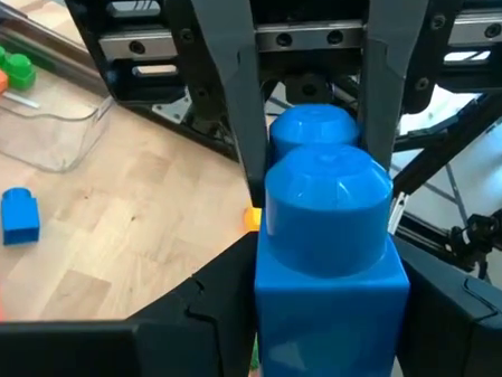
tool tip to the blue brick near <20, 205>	15.4 inches
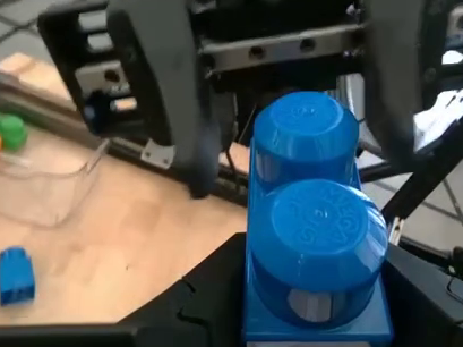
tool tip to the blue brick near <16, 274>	15.5 inches
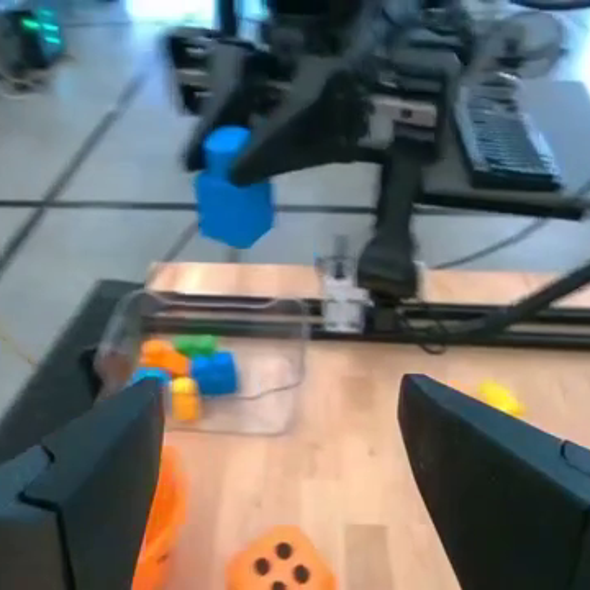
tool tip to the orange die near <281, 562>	17.1 inches
